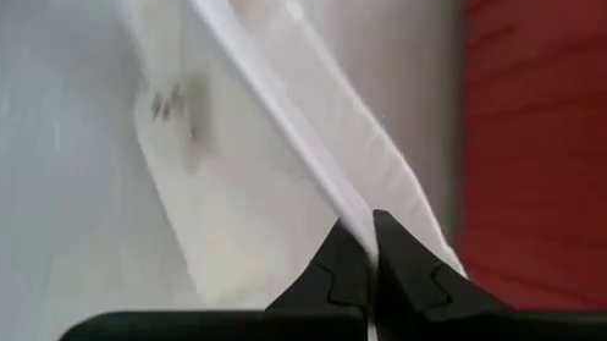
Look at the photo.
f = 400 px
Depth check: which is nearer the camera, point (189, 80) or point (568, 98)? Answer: Point (568, 98)
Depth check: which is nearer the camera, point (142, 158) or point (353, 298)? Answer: Point (353, 298)
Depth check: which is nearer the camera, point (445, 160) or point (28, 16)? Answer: Point (28, 16)
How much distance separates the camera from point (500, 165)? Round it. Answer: 27 cm
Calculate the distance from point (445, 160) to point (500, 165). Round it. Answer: 8 cm
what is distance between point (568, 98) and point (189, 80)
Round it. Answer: 22 cm
